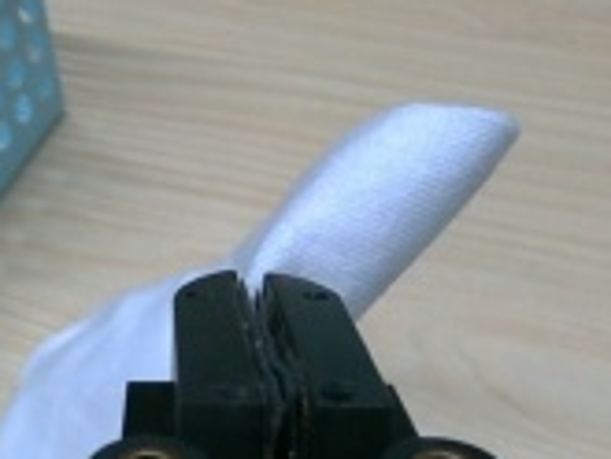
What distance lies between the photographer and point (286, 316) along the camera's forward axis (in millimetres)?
95

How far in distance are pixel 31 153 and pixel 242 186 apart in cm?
8.1

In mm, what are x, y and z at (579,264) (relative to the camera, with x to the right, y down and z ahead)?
(83, 11, 264)

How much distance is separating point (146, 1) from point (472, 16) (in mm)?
141

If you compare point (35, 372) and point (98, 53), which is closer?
point (35, 372)

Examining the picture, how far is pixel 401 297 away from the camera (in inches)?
9.94

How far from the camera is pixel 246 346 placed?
9.1 centimetres

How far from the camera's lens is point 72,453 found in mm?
198

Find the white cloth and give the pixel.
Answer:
[379, 194]

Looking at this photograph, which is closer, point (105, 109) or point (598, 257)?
point (598, 257)

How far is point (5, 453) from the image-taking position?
20.2 centimetres

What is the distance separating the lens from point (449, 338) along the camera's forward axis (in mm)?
243

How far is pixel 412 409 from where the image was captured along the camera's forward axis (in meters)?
0.226

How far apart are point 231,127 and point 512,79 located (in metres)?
0.109

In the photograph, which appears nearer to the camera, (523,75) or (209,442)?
(209,442)

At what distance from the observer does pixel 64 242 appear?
26.6 cm

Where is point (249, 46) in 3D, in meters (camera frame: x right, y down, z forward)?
(-0.024, -0.076, 0.342)
